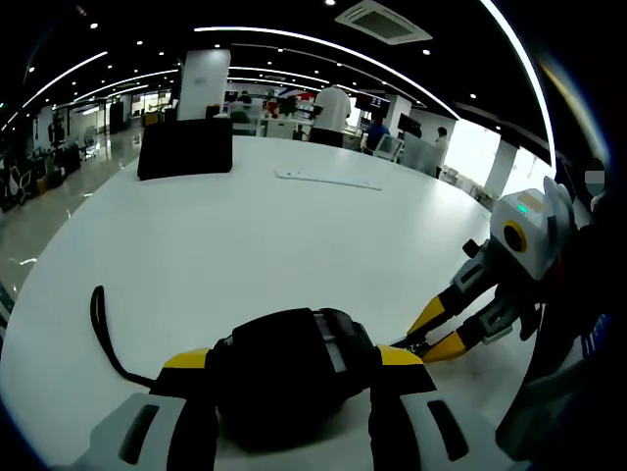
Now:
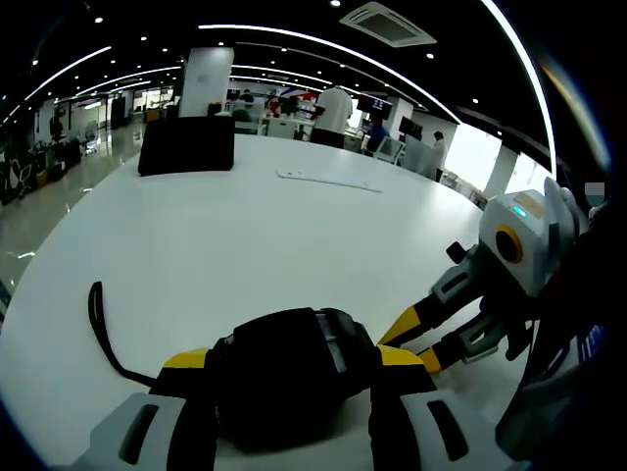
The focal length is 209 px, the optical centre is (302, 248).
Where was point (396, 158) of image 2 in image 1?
[395, 156]
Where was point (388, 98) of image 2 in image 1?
[386, 96]
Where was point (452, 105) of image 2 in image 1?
[450, 101]
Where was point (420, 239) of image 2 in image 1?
[422, 236]
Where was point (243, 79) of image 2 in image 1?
[240, 81]
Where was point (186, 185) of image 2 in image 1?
[186, 188]
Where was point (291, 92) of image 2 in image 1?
[289, 92]
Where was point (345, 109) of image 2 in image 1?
[343, 108]
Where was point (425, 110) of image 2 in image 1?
[424, 107]
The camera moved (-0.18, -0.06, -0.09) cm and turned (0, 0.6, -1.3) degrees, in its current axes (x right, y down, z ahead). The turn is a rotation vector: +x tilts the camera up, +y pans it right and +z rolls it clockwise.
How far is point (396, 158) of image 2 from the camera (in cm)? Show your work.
Match in image 1: (395, 156)
Lens distortion: too large to triangulate
Depth by eye ≈ 258.3 cm
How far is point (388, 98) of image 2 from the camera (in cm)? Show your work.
Match in image 1: (386, 96)
Lens distortion: too large to triangulate
Depth by eye ≈ 488.5 cm
